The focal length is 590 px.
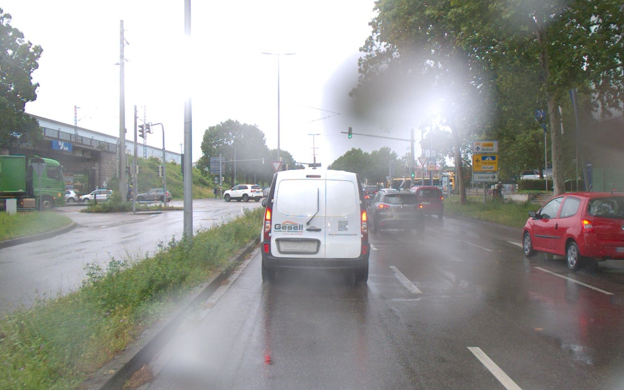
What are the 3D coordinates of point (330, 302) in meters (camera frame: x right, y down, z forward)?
(0.27, 1.47, 8.52)

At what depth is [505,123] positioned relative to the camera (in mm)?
40527

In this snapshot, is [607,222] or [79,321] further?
[607,222]

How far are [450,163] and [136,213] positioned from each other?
2010cm

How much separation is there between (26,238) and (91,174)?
5740cm

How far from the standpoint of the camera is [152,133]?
4822 centimetres

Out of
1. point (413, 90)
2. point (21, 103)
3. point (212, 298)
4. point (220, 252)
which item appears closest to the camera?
point (212, 298)

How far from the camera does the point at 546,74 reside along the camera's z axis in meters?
22.4

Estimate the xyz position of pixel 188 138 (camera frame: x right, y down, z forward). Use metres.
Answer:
(-2.33, -1.01, 11.17)

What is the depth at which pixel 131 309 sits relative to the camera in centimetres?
591

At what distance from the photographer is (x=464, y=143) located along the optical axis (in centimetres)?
3341

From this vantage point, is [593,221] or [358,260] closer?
[358,260]

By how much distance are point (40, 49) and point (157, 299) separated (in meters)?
19.3

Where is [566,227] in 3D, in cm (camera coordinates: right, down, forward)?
(511, 63, 1177)

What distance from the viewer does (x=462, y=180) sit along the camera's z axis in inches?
1491

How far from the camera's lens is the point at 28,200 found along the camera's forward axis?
4303cm

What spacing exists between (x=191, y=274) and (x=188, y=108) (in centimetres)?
425

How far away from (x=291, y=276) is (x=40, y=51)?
18.4 metres

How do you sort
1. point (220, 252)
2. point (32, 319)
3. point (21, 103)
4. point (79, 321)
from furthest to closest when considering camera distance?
point (21, 103), point (220, 252), point (32, 319), point (79, 321)

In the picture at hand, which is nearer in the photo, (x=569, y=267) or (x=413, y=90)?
(x=569, y=267)

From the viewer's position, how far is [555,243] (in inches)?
481

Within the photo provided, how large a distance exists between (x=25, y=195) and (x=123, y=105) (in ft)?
31.0

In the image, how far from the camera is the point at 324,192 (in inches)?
350
